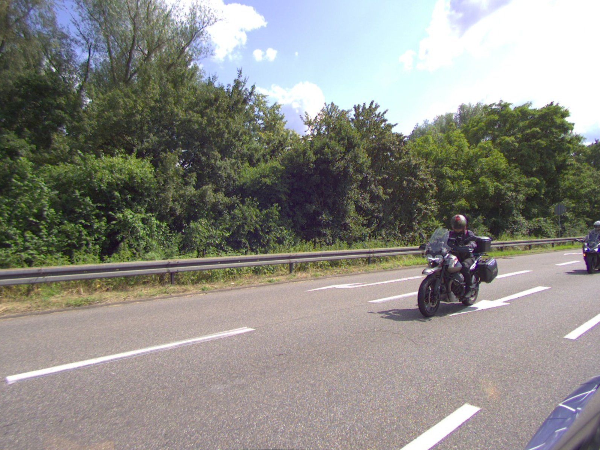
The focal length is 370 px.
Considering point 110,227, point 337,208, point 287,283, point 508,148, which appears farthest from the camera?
point 508,148

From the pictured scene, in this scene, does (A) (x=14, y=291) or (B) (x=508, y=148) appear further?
(B) (x=508, y=148)

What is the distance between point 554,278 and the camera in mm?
11231

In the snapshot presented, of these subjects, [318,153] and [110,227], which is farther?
[318,153]

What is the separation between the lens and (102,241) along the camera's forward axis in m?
11.3

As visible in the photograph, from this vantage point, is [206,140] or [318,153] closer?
[318,153]

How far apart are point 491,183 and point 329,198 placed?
56.8 ft

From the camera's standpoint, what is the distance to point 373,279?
443 inches

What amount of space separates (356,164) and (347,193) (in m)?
1.46

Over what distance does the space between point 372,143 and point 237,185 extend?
1064 cm

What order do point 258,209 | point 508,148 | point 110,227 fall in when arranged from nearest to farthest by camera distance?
point 110,227 → point 258,209 → point 508,148

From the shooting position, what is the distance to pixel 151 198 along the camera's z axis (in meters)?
13.5

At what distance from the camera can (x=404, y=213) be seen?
2221 cm

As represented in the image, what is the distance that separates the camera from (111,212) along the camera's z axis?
38.7 feet

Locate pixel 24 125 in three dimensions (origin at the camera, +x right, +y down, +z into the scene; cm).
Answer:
(-1470, -513, 1877)

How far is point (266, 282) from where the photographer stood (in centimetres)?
1037

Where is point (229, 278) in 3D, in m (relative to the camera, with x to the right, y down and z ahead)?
(-2.07, 1.50, 10.73)

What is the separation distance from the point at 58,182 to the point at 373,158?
1595cm

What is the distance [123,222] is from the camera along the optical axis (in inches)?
463

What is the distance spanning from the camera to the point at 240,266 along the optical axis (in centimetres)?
1072

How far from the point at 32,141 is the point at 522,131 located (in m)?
40.2

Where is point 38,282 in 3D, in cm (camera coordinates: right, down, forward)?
(-523, 110, 710)

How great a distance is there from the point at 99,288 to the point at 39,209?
12.5 feet
